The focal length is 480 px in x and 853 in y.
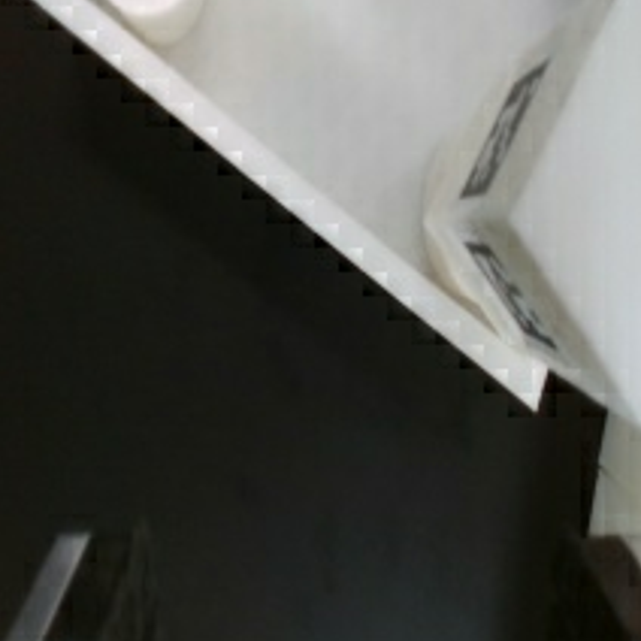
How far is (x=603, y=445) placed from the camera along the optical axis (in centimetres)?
17.2

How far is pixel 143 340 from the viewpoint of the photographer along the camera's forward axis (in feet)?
0.558

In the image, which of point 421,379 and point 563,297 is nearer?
point 563,297

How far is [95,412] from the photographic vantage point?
0.172 m

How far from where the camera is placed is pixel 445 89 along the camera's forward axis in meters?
0.165

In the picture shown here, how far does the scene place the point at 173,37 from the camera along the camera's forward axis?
6.18 inches

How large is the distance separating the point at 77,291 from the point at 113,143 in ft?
0.106

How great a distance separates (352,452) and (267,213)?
0.187 feet

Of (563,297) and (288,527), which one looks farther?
(288,527)

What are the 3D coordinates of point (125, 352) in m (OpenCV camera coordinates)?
(-0.069, 0.006, 0.170)

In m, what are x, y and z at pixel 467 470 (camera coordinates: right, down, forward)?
(0.053, 0.030, 0.173)

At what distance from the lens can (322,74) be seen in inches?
6.45

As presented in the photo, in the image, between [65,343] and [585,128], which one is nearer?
[585,128]

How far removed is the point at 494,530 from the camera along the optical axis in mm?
175

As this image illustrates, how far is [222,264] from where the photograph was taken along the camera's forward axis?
16.8 cm

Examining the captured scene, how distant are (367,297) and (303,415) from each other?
0.033 metres

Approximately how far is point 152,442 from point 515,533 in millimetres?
133

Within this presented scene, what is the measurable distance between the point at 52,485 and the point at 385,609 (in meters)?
0.123

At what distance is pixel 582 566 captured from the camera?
0.077 meters

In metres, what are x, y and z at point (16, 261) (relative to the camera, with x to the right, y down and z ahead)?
(-0.107, -0.012, 0.168)

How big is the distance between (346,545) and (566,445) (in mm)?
82
